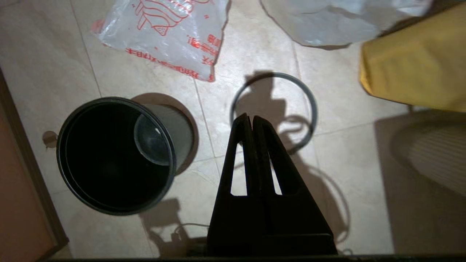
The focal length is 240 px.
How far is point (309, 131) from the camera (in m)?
0.690
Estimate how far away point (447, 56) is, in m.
0.397
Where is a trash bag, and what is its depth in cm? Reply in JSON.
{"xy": [165, 31], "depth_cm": 57.4}
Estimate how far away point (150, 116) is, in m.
0.460
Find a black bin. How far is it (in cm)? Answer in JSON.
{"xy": [125, 144], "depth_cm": 69.6}
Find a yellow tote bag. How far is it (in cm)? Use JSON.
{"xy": [413, 60], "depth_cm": 46.4}
